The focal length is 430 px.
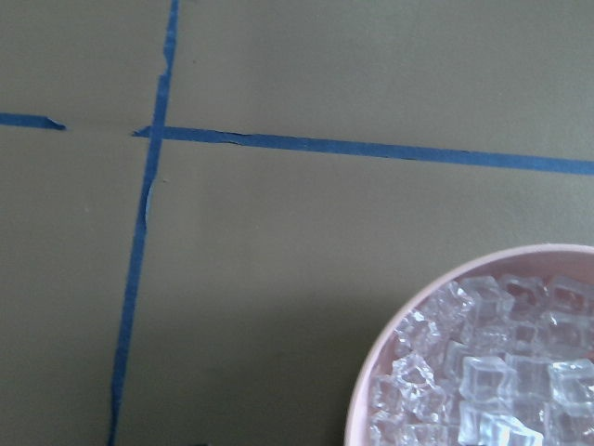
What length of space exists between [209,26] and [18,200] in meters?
0.202

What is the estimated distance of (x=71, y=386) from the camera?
318 millimetres

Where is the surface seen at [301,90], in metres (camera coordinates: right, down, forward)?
(0.002, -0.099, 0.324)

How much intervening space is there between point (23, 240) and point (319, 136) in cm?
24.2

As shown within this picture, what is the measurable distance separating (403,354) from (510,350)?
6.0 cm

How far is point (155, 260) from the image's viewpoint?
1.055ft

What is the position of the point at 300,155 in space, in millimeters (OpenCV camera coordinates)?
(1, -49, 320)

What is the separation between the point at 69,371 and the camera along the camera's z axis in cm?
31.9

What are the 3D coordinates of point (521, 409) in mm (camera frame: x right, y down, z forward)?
(124, 105, 239)

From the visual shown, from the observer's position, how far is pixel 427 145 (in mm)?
313

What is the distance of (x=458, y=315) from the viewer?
252mm

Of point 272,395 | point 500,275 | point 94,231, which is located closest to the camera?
point 500,275

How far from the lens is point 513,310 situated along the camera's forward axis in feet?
0.824

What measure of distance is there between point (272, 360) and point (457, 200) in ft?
0.576

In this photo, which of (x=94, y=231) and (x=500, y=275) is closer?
(x=500, y=275)

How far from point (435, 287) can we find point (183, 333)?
191 mm

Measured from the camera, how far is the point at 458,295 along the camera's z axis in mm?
252

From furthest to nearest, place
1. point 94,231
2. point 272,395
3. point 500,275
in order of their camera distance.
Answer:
1. point 94,231
2. point 272,395
3. point 500,275

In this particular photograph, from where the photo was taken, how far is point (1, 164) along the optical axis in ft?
1.111

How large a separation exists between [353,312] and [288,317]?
0.047m

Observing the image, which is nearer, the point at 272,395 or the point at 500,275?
the point at 500,275

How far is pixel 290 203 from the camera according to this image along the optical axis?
31.8 centimetres

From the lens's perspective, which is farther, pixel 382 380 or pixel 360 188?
pixel 360 188
